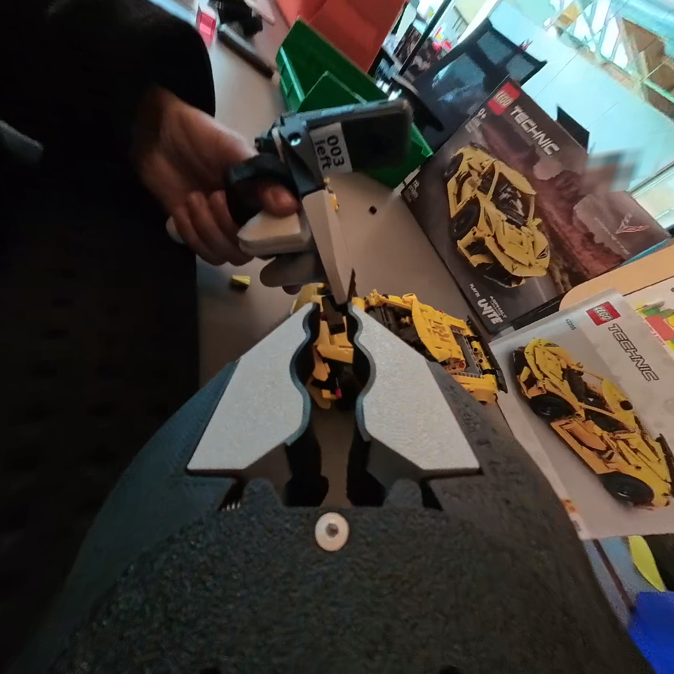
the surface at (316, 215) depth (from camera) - 15.2 centimetres
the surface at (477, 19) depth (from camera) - 425.8 centimetres
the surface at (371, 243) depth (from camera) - 45.7 centimetres
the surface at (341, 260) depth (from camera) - 15.0 centimetres
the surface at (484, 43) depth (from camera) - 111.2 centimetres
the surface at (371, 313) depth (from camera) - 27.8 centimetres
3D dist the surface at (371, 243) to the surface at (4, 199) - 39.0 centimetres
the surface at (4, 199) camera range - 17.4 centimetres
